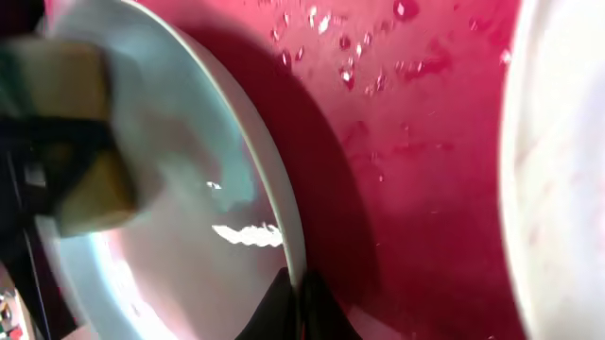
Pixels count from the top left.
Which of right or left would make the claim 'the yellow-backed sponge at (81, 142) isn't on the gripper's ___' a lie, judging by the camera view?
left

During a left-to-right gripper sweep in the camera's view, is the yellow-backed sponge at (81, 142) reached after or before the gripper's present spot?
before

